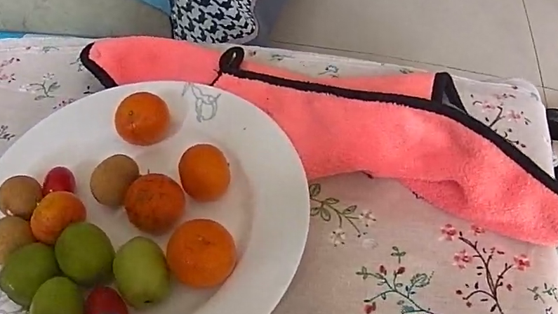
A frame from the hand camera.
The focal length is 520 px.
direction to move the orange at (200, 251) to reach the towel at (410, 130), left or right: right
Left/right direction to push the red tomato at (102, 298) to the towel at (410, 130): right.
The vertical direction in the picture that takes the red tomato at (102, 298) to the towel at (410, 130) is up.
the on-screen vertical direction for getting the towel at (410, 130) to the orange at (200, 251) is down
